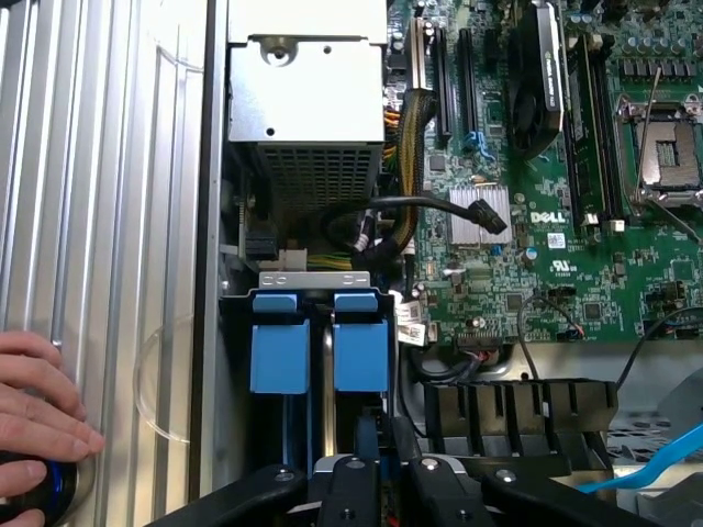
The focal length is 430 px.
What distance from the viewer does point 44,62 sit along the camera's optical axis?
1.168 feet

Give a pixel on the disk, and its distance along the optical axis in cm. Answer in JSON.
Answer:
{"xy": [359, 357], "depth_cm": 16.9}

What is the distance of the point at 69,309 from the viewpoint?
325 mm

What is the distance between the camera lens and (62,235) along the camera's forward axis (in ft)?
1.095

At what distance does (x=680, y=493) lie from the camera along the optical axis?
0.190m

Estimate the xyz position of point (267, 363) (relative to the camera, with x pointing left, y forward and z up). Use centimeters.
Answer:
(3.2, 16.6, -3.7)

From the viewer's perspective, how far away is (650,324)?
31.6 cm

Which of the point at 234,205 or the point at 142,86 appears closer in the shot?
the point at 234,205

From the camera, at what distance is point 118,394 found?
1.039 ft

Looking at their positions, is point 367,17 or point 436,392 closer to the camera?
point 367,17

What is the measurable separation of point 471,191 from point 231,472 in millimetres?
244

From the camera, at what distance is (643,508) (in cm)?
21.5

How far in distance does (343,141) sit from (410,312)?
116 mm

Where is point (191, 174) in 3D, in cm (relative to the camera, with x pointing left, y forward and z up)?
(12.8, 34.6, 7.6)

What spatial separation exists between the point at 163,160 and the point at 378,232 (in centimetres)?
18.4

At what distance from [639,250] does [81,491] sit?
441 mm

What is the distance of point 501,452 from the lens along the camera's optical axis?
223mm

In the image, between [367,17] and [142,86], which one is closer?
[367,17]
